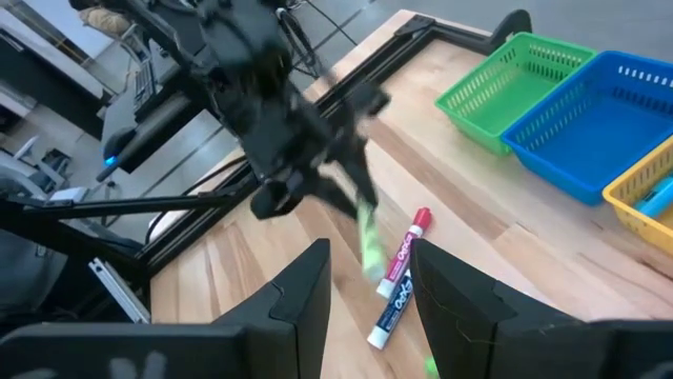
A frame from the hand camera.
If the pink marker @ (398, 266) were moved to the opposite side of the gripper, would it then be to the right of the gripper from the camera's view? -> No
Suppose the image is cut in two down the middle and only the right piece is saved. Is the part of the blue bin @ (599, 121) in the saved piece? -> Yes
